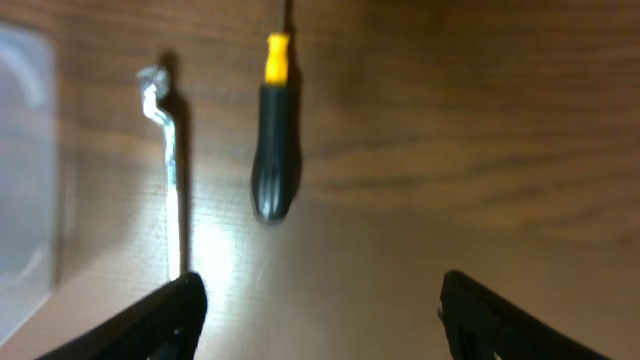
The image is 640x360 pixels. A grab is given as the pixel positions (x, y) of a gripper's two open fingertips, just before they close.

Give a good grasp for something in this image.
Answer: [[124, 119], [208, 116]]

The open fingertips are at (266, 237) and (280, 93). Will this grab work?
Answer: No

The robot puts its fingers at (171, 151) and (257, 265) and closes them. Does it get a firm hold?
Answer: No

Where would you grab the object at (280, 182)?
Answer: [[239, 127], [316, 136]]

